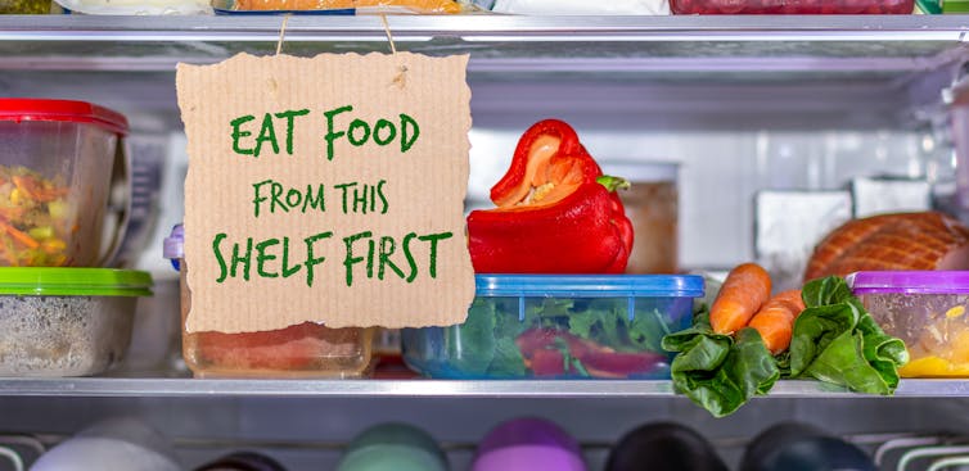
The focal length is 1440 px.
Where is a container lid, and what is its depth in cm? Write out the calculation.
Pixel: (587, 285)
Opposite edges: (477, 285), (701, 285)
Span in pixels = 701 − 477 = 224 px
Physical span ≈ 12.7 cm
Depth = focal length × physical span / span in pixels = 1440 × 12.7 / 224 = 81.6 cm
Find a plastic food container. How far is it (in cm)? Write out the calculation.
Pixel: (559, 329)
Opposite edges: (402, 347), (690, 311)
Span in pixels = √((690 − 402)² + (347 − 311)²) = 290 px
Physical span ≈ 16.6 cm
Depth = focal length × physical span / span in pixels = 1440 × 16.6 / 290 = 82.4 cm
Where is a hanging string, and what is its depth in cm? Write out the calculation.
Pixel: (393, 50)
Opposite edges: (383, 14), (402, 87)
Span in pixels = √((402 − 383)² + (87 − 14)²) = 75 px
Physical span ≈ 4.3 cm
Depth = focal length × physical span / span in pixels = 1440 × 4.3 / 75 = 82.6 cm
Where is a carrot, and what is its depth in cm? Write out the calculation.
Pixel: (739, 298)
Opposite edges: (716, 331), (761, 268)
Span in pixels = √((761 − 716)² + (331 − 268)²) = 77 px
Physical span ≈ 4.6 cm
Depth = focal length × physical span / span in pixels = 1440 × 4.6 / 77 = 86.0 cm
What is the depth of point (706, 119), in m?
1.07
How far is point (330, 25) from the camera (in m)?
0.82
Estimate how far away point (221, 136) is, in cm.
80.8
